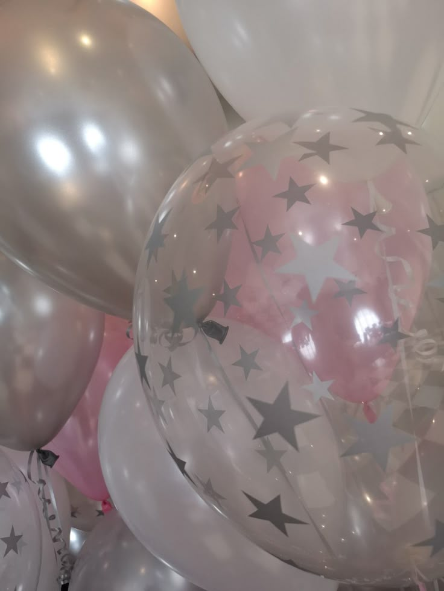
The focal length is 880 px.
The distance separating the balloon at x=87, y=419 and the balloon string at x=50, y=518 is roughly twelve centimetres.
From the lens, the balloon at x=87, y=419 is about ninety-seven centimetres away.
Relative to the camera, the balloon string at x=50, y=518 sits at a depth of ninety centimetres.
